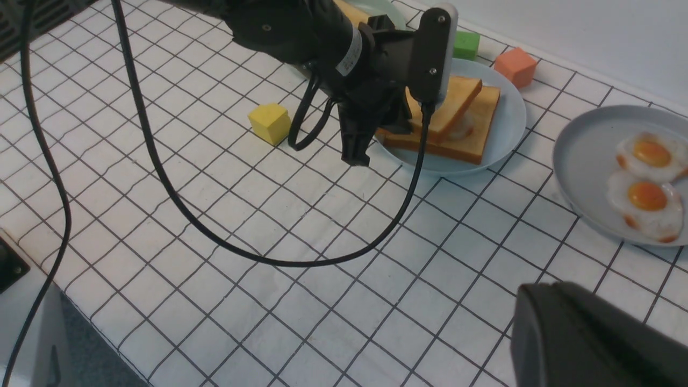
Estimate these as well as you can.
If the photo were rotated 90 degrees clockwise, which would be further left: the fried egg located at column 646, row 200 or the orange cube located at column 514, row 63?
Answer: the fried egg
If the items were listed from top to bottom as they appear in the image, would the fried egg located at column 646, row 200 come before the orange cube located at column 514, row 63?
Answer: no
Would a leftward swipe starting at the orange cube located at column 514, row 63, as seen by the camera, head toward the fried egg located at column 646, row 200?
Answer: no
